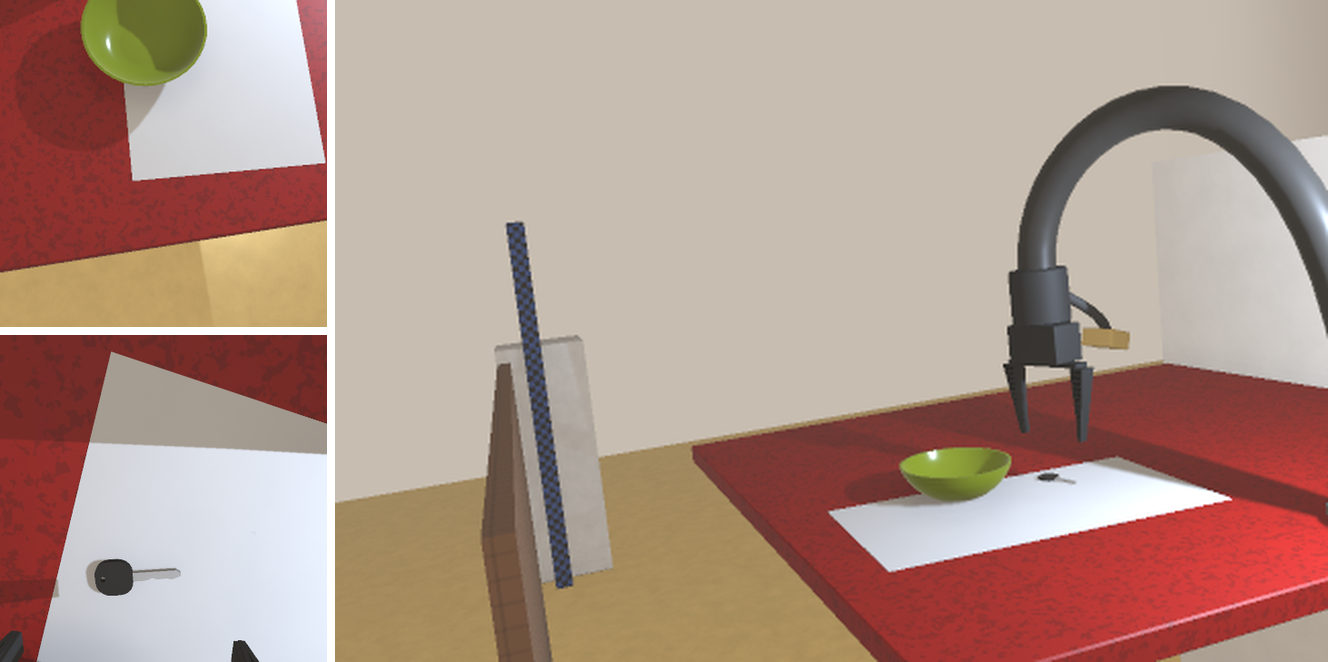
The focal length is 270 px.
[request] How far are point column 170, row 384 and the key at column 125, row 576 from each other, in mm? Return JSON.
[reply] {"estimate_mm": 117}
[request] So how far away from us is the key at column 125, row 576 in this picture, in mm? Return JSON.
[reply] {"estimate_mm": 170}
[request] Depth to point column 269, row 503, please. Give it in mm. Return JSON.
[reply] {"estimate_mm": 166}
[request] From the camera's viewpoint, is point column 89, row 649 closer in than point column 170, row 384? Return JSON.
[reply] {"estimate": false}
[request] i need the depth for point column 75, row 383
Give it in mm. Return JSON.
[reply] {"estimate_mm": 141}
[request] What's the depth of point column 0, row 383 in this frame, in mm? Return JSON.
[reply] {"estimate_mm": 139}
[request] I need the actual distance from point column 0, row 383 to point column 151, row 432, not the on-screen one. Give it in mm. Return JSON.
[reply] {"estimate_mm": 84}
